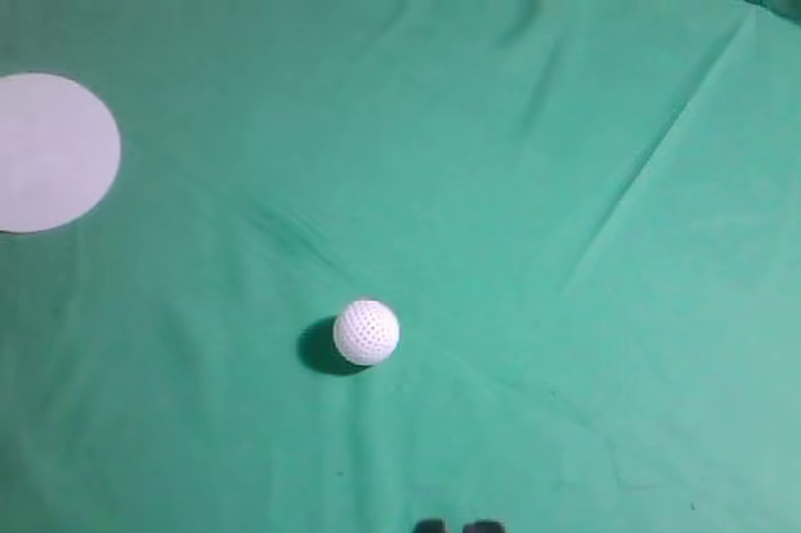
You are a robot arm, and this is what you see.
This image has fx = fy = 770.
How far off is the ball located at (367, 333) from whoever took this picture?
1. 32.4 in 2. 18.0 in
2.
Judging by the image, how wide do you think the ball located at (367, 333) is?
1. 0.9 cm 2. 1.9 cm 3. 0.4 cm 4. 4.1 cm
4.
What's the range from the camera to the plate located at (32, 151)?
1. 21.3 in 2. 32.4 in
1.
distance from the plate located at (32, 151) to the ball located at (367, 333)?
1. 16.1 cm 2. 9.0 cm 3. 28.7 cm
3.
